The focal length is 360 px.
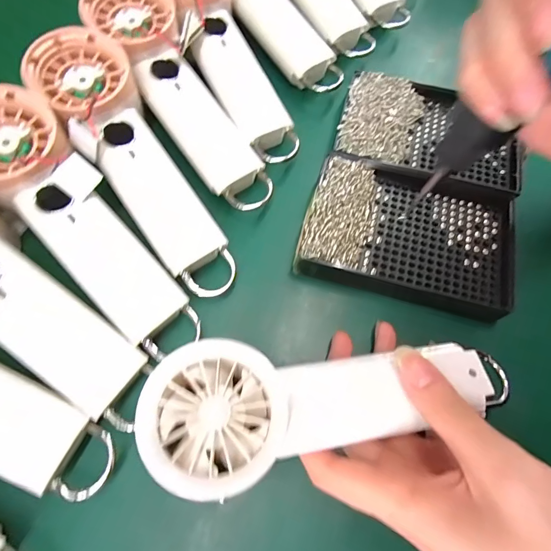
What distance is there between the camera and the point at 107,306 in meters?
0.213

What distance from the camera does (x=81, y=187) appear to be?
0.709 ft

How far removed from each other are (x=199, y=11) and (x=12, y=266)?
8.67 inches

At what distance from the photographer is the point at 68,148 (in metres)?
0.227

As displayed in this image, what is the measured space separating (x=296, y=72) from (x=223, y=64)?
60mm

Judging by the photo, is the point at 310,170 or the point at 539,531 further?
the point at 310,170

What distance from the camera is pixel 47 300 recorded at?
0.664 ft

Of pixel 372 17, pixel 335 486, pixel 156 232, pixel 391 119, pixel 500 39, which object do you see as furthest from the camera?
pixel 372 17

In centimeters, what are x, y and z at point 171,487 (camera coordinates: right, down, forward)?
(-3.9, 8.0, 13.8)

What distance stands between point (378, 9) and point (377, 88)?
0.112 m

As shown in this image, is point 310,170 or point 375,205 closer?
point 375,205

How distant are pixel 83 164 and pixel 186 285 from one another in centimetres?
9.4

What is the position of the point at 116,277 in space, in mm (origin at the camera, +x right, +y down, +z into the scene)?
(-96, 1, 218)

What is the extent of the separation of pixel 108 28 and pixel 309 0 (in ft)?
0.562

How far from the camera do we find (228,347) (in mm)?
170

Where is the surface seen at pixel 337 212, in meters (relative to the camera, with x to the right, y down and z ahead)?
(0.041, -0.041, 0.239)

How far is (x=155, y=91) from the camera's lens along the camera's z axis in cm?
25.6

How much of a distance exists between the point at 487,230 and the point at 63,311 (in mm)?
275

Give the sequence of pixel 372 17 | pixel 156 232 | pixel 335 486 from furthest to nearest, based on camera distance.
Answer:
pixel 372 17
pixel 156 232
pixel 335 486

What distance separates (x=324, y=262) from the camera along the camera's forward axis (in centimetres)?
22.8

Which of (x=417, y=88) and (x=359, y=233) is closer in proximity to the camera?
(x=359, y=233)

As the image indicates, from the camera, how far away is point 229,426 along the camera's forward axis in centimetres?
15.5

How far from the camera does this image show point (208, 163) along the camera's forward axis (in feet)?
0.837
